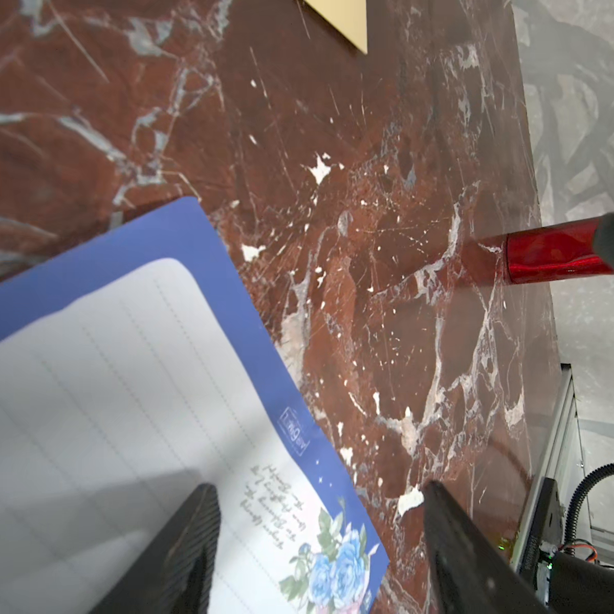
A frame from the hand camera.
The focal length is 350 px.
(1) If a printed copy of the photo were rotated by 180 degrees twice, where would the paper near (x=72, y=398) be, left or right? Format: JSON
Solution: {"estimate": "left"}
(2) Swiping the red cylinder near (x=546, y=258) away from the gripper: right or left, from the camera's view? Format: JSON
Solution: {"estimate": "right"}
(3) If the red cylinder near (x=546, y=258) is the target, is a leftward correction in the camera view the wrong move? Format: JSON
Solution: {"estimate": "yes"}
